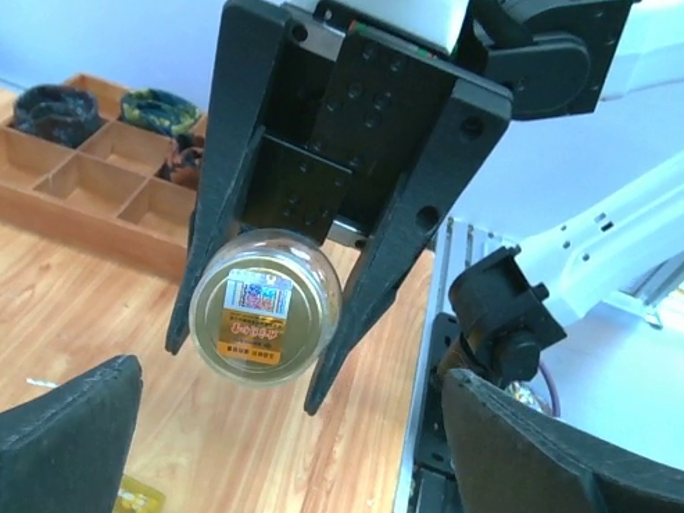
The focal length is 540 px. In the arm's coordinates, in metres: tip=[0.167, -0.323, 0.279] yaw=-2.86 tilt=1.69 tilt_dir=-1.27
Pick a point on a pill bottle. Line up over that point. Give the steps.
Pill bottle: at (265, 302)
Spot straight below the gripper: (282, 393)
Error right in the picture ~ -0.009 m
Error up in the picture ~ 0.015 m
Picture right, in the arm's axes = (cos(yaw), sin(yaw)) = (cos(-2.86), sin(-2.86)) = (-0.961, -0.278)
Picture up, in the arm's axes = (-sin(yaw), cos(yaw)) = (0.278, -0.961)
Move = error right * picture right + error up * picture up = -0.009 * (-0.961, -0.278) + 0.015 * (0.278, -0.961) = (0.013, -0.012) m
Goal = tip + move = (0.167, -0.323) + (0.013, -0.012) = (0.180, -0.335) m
Length of the move = sqrt(0.013**2 + (-0.012)**2) = 0.018 m
Lined up already (within 0.02 m)? 0.018 < 0.02, so yes
